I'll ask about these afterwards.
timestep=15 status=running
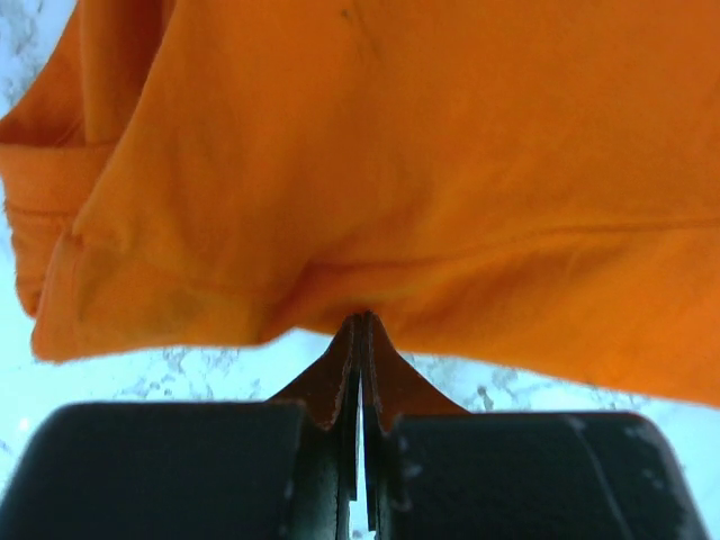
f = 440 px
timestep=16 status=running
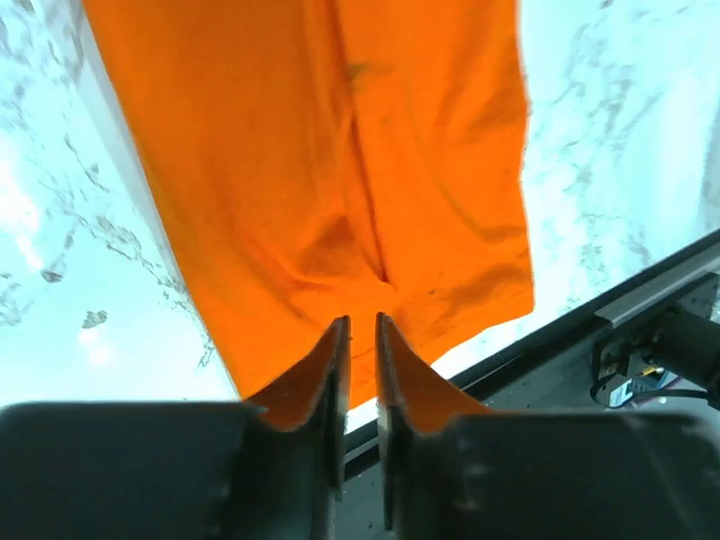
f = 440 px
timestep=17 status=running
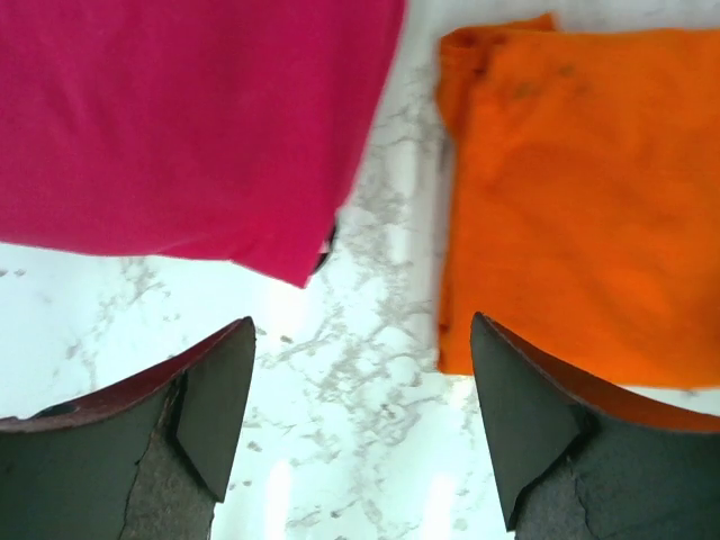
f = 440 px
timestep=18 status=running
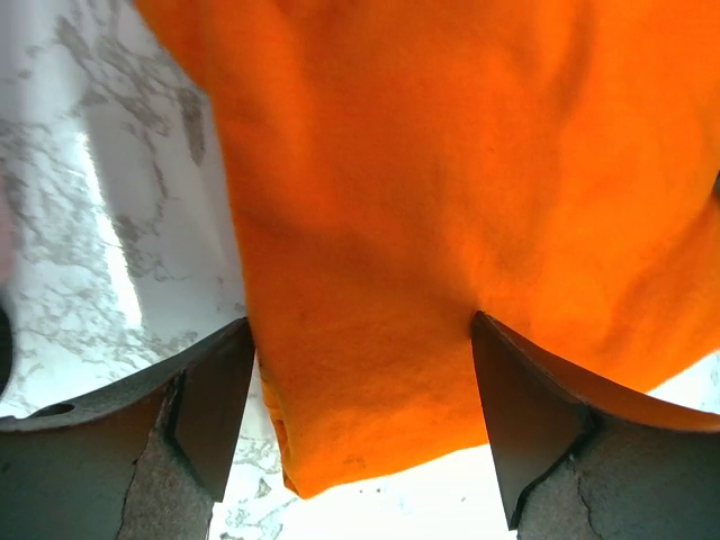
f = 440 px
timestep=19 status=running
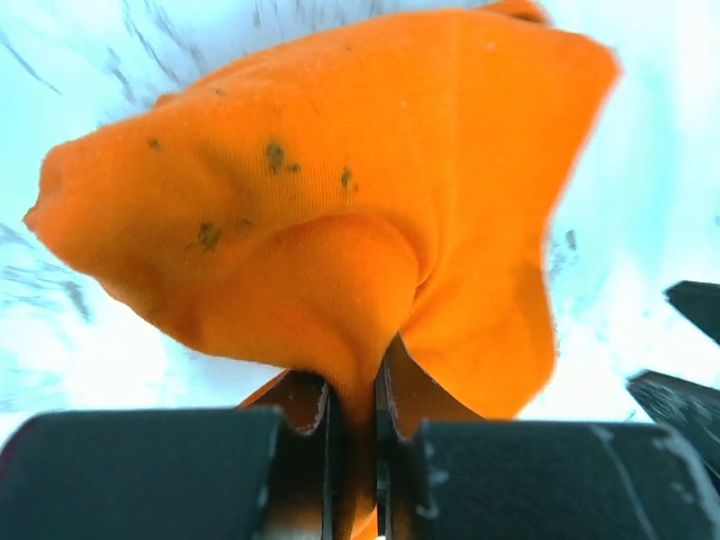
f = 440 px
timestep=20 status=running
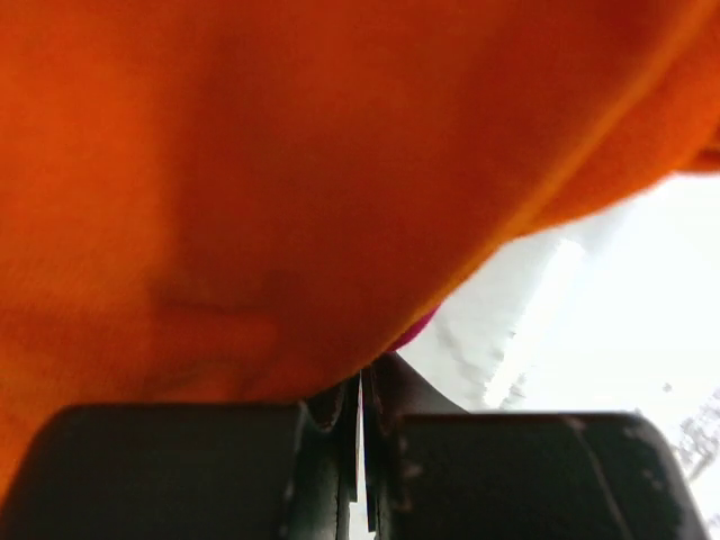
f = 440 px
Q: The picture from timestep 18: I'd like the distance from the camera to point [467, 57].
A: 123 mm.
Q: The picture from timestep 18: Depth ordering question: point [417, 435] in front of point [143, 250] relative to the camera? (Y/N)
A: N.
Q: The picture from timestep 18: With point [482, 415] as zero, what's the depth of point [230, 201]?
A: -43 mm.
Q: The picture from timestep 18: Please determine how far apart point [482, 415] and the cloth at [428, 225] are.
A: 79 mm.
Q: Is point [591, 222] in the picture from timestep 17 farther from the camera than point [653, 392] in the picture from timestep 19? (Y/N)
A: Y.
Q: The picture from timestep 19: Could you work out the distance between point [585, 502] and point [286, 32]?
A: 189 mm.
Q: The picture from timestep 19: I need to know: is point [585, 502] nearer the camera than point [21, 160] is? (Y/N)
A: Y.
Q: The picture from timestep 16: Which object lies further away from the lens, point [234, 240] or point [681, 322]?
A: Point [681, 322].
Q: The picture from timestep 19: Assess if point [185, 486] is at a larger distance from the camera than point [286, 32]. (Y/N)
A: N.
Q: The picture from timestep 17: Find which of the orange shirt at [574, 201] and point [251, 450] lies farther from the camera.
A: Point [251, 450].
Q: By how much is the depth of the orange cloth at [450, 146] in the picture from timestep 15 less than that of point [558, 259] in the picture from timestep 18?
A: 31 mm.
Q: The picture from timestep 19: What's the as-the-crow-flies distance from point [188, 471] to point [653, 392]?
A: 197 mm.
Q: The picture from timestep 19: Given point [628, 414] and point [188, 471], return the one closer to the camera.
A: Point [188, 471].
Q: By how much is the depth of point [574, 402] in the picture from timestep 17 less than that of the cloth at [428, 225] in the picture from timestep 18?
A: 52 mm.
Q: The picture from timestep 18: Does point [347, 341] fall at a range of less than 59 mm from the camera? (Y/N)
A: N.
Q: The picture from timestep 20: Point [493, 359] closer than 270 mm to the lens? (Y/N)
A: Y.
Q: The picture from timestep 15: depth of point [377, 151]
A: 125 mm.
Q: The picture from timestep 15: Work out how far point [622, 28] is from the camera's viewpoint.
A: 117 mm.
